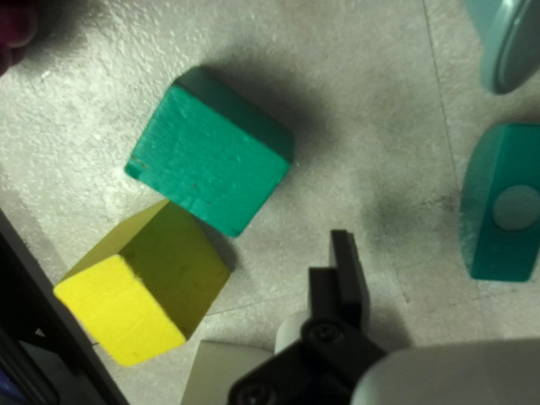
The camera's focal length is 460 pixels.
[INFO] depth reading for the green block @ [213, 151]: 13.3 cm
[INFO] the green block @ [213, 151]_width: 4.0 cm
